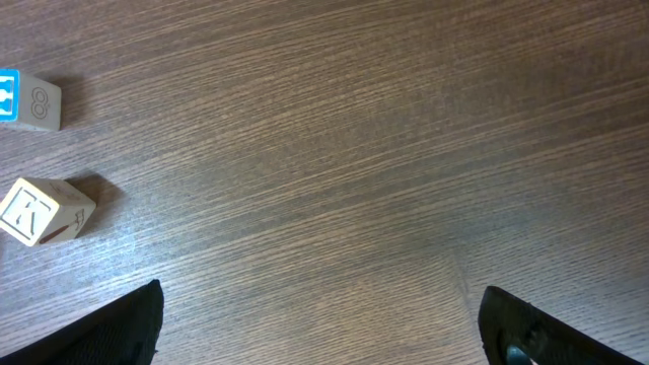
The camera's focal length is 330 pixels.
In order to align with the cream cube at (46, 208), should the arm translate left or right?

left

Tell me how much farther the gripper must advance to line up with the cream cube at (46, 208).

around 8.9 centimetres

